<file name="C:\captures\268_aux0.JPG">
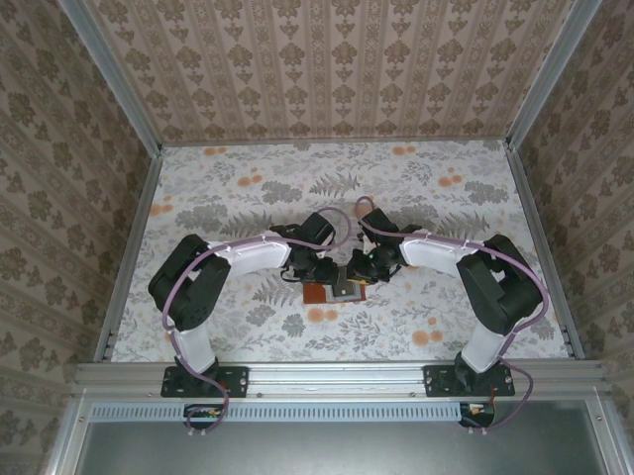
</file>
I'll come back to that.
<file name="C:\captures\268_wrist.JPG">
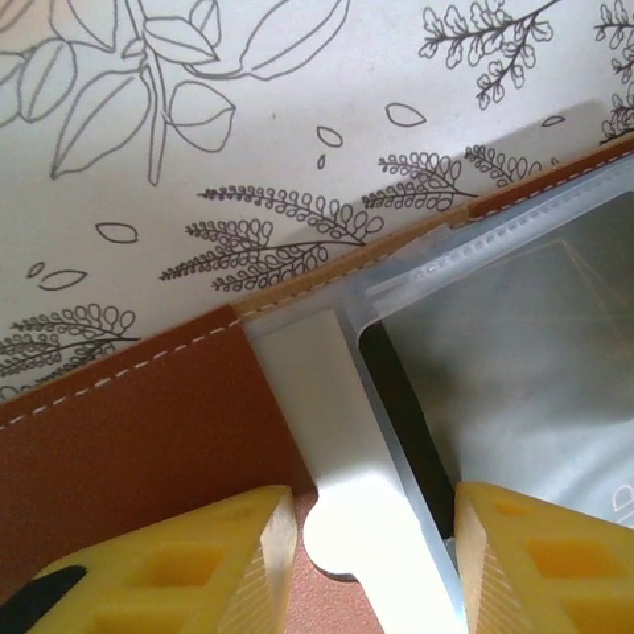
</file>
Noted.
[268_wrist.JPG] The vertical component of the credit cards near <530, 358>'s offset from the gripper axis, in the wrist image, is 2.3cm up.
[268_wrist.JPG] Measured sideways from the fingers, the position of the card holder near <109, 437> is 4.0cm left.
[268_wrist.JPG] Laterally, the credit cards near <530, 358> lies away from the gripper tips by 2.9cm right.
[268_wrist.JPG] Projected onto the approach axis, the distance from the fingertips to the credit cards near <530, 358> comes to 1.3cm.
